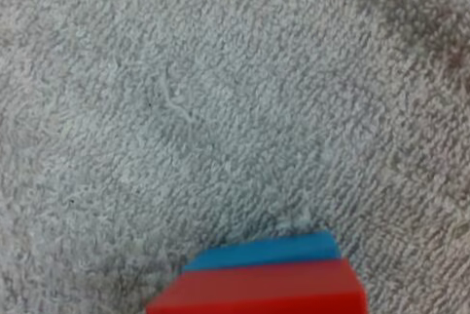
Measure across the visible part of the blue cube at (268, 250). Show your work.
True span ≈ 3.8 cm
Endpoints: (195, 257), (337, 244)
Apparent span = √((337 - 195)² + (257 - 244)²) = 143 px
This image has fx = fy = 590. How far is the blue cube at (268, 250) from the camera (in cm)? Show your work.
Depth = focal length × true span / apparent span = 590 × 3.8 / 143 = 15.7 cm
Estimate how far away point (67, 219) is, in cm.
17.5
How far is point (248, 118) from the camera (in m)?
0.17
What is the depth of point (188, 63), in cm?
16.8
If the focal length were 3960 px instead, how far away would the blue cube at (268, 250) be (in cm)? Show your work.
Depth = focal length × true span / apparent span = 3960 × 3.8 / 143 = 105.2 cm
